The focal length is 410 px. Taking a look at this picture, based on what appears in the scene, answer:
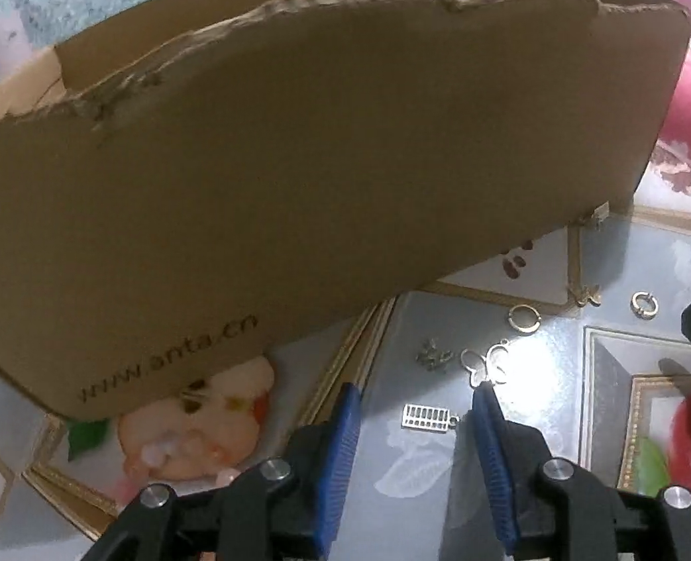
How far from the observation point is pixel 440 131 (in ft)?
0.344

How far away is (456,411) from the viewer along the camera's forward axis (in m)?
0.123

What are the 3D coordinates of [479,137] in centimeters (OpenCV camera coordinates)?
(3.9, -4.3, 11.1)

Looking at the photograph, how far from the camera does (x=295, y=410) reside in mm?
131

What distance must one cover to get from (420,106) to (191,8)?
8.77 inches

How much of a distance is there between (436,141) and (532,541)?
101 mm

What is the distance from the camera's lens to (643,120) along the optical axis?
0.439 ft

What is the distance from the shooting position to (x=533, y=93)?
0.344 feet

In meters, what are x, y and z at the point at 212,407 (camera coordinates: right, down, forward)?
(-0.049, 0.044, 0.135)

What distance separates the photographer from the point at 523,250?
0.539ft

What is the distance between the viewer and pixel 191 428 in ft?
0.429

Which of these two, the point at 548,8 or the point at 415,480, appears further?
the point at 415,480

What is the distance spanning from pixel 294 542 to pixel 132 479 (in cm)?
9.0

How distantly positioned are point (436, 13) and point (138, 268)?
0.095m

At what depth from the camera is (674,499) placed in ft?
0.167

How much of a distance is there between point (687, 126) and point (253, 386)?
0.372 meters

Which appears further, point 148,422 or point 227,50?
point 148,422

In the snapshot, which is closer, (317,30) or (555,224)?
(317,30)

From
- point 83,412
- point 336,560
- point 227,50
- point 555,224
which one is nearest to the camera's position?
point 227,50

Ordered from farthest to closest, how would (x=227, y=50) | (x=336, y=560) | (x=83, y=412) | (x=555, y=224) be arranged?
(x=555, y=224) > (x=83, y=412) > (x=336, y=560) > (x=227, y=50)

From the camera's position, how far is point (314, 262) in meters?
0.123

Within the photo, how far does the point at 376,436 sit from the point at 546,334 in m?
0.072

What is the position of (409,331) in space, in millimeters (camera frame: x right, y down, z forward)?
(23, 18, 145)
